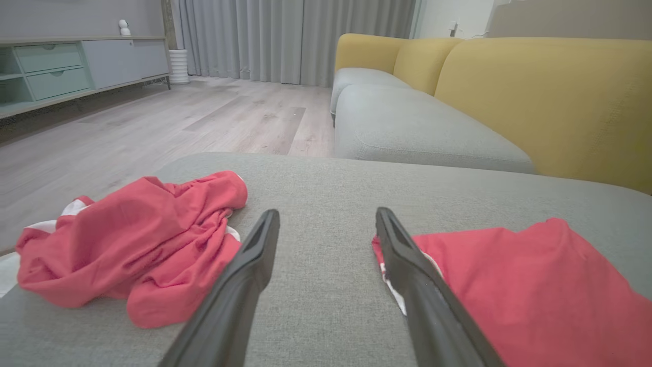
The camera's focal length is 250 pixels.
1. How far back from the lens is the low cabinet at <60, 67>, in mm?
1475 mm
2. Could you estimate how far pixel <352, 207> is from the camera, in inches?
13.2 in
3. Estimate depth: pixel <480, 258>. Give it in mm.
232 mm
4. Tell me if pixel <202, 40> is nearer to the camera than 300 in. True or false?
true
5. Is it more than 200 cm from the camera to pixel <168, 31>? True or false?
true
